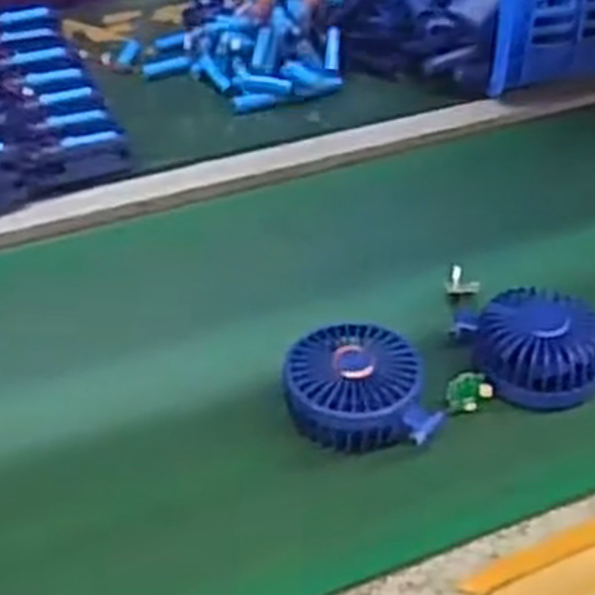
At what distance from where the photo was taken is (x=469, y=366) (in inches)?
29.55

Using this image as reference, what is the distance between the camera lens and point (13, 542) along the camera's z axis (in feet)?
2.166

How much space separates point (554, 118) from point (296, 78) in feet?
0.807

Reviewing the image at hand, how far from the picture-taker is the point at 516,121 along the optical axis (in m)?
1.010

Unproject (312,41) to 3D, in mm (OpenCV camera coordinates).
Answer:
(14, -242, 1022)

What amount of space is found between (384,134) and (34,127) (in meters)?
0.311

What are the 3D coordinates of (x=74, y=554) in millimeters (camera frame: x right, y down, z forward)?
(-130, 148, 670)

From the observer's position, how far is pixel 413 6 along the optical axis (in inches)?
42.00

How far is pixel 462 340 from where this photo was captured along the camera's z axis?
29.61 inches

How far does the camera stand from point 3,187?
0.886m

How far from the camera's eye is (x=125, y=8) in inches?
47.20

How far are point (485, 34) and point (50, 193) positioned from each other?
41.0 centimetres

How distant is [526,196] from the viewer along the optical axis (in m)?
0.888

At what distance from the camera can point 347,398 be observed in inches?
27.76

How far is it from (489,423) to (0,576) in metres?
0.313

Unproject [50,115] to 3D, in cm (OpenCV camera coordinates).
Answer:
(-21.4, -15.8, 94.1)

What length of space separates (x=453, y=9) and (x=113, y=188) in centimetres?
35.8
